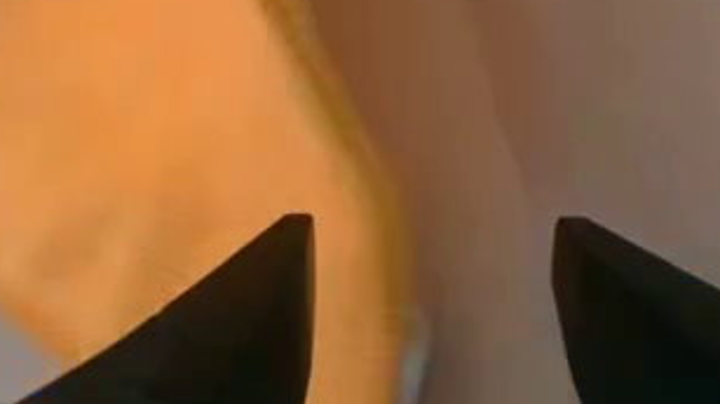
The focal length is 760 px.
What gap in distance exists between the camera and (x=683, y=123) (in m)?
0.12

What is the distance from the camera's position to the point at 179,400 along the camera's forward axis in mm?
59

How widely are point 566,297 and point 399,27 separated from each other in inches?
2.62

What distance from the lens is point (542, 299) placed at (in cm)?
12.6

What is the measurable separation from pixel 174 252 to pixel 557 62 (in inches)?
3.31

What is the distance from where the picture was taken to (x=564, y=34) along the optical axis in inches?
5.22

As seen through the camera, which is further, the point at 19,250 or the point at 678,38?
the point at 19,250

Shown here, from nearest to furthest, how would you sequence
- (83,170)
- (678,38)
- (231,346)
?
(231,346) → (678,38) → (83,170)

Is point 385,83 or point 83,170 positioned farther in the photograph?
point 83,170

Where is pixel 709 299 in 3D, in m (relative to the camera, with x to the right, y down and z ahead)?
(0.035, 0.010, 0.077)

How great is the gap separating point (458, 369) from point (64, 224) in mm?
94

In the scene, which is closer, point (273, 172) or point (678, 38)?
point (678, 38)

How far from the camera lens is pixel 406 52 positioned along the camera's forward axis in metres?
0.15

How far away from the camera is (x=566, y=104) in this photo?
0.426ft

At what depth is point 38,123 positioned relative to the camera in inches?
7.10

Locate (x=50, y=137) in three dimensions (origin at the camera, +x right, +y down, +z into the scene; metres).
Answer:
(-0.072, -0.015, 0.177)

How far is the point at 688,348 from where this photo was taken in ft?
0.24

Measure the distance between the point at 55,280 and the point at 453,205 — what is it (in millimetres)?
91

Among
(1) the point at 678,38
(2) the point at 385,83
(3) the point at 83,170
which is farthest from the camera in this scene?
(3) the point at 83,170

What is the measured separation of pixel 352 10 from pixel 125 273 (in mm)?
72

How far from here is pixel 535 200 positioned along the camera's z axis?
0.423 ft

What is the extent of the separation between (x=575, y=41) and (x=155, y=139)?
90 mm

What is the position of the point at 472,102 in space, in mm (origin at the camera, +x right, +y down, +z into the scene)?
(21, -18, 138)
